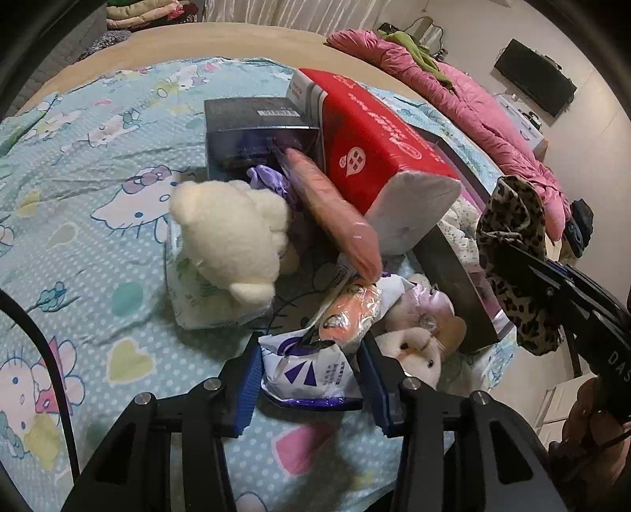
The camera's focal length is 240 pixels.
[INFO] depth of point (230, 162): 13.5 cm
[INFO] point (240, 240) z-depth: 9.3 cm
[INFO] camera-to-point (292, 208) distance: 12.7 cm
